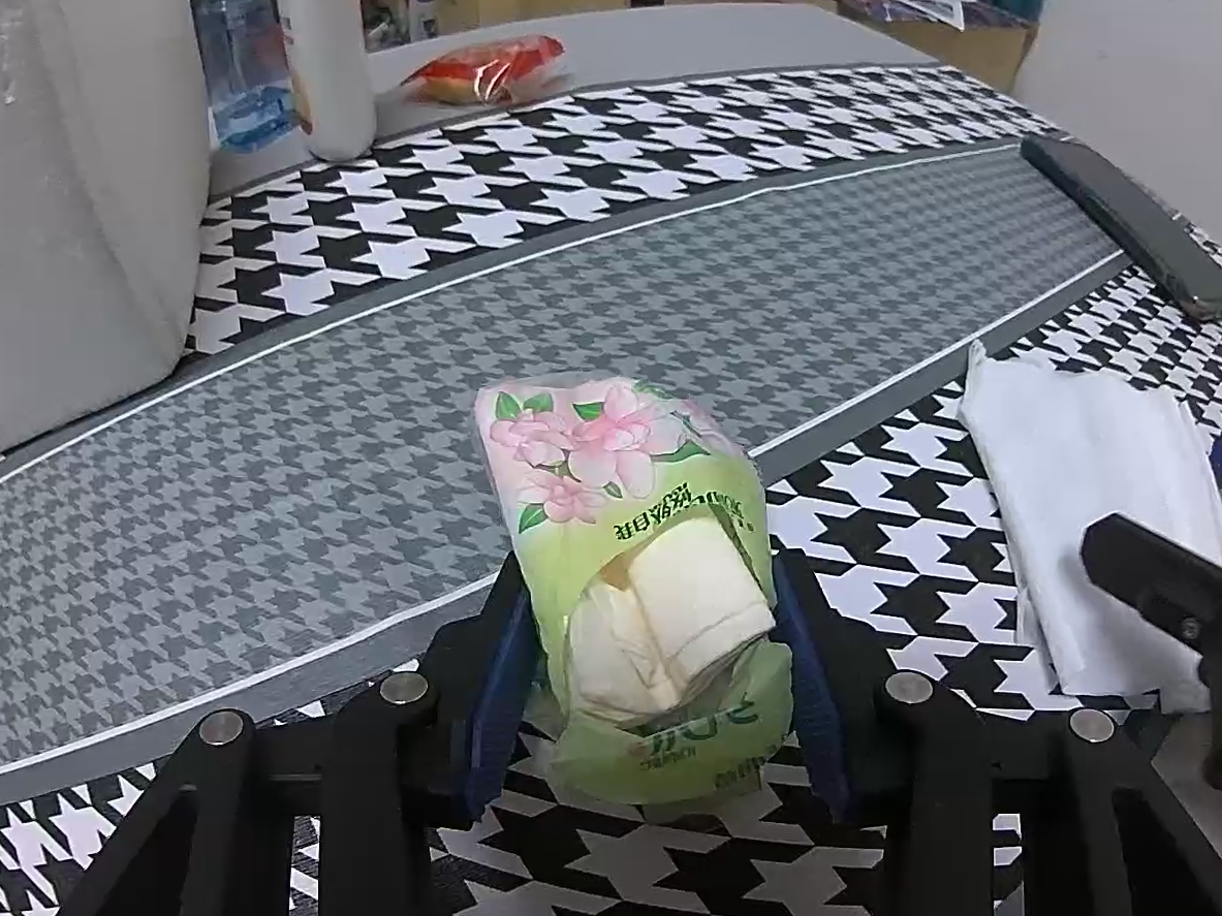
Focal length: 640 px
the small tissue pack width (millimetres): 42
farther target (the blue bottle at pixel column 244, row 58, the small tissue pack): blue bottle
